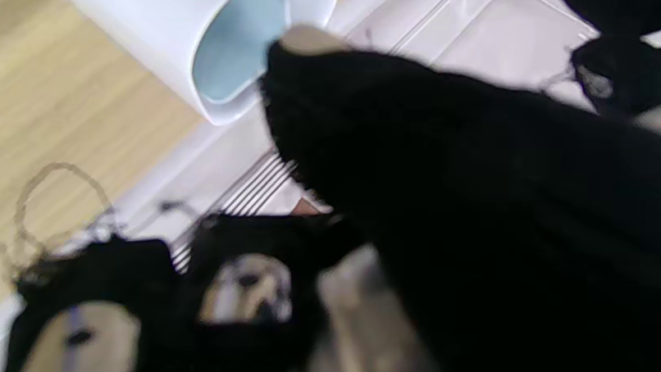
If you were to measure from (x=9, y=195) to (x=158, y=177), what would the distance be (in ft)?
0.56

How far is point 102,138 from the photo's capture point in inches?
14.17

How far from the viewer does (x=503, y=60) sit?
63.9 centimetres

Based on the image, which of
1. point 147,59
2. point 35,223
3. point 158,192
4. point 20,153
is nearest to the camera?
point 147,59

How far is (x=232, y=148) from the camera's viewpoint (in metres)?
0.51

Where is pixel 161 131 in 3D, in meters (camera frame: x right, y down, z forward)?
(-0.158, -0.052, 0.432)

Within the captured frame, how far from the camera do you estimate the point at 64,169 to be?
13.84 inches

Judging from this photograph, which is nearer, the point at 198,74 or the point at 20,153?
the point at 198,74

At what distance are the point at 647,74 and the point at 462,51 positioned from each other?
1.735 ft

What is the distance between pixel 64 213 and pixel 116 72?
15.3cm

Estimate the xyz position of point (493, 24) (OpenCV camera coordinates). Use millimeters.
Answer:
(252, -250, 662)

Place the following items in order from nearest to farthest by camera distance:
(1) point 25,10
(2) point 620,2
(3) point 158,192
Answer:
(2) point 620,2
(1) point 25,10
(3) point 158,192

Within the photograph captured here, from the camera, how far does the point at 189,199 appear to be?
0.49m

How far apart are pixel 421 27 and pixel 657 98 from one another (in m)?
0.53

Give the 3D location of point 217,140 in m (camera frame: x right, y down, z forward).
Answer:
(-0.123, -0.051, 0.504)

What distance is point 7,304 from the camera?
17.05 inches

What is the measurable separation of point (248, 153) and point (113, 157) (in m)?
0.15

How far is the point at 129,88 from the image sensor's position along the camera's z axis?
340 mm

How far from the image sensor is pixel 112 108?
344 mm

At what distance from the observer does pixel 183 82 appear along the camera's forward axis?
16.6 centimetres

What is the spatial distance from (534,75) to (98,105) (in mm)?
571

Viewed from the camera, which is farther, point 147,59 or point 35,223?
point 35,223

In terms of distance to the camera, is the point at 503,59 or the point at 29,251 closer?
the point at 29,251
